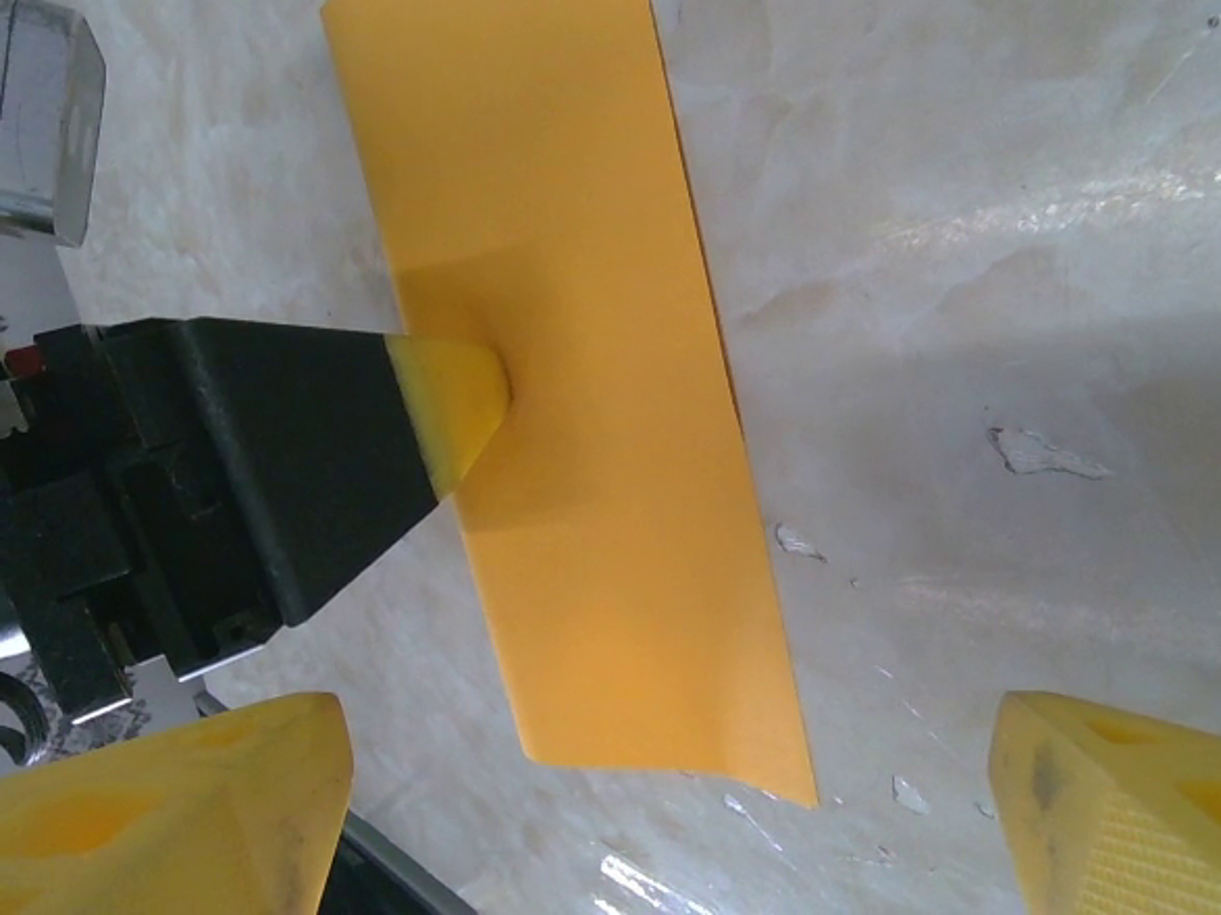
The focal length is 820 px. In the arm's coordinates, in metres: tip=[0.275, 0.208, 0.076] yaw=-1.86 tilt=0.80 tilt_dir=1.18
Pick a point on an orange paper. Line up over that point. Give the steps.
Orange paper: pixel (502, 71)
Where the gripper would land: (951, 532)
Gap right in the picture ≈ -0.115 m
Gap up in the picture ≈ 0.073 m
Picture right, in the arm's axes = (cos(yaw), sin(yaw)) = (cos(-1.86), sin(-1.86)) = (-0.285, -0.958)
Picture up, in the arm's axes = (-sin(yaw), cos(yaw)) = (0.958, -0.285)
Move = gap right × picture right + gap up × picture up = -0.115 × (-0.285, -0.958) + 0.073 × (0.958, -0.285) = (0.103, 0.089) m
Target = tip + move = (0.275, 0.208) + (0.103, 0.089) = (0.378, 0.297) m
Length of the move = √(0.103² + 0.089²) = 0.136 m
Lined up before moving (within 0.02 m)? 0.136 ≥ 0.02, so no
